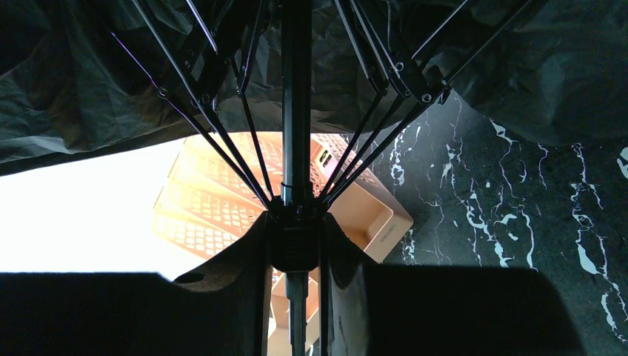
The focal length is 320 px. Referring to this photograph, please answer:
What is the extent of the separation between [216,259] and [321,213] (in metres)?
0.052

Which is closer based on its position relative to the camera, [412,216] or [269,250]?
[269,250]

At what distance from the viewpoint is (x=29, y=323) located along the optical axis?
0.030 meters

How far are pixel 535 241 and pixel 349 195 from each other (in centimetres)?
22.7

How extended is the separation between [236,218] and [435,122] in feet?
1.481

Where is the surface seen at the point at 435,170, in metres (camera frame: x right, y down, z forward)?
(0.168, -0.015, 0.444)

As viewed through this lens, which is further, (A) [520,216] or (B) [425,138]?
(B) [425,138]

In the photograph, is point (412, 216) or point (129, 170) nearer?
point (412, 216)

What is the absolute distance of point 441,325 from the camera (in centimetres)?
3.1

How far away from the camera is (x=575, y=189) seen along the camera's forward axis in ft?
0.990

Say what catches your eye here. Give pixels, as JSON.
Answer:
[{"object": "thin ribs", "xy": [215, 141]}]

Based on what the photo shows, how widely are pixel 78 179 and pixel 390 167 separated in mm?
749

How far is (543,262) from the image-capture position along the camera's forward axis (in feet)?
0.997

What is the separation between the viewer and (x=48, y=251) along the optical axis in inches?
27.16

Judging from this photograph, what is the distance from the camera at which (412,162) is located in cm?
48.6

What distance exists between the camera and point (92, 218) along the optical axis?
2.509 feet

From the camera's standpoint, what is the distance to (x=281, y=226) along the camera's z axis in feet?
0.421

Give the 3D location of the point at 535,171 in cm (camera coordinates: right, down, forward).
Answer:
(23.4, -1.0, 33.7)
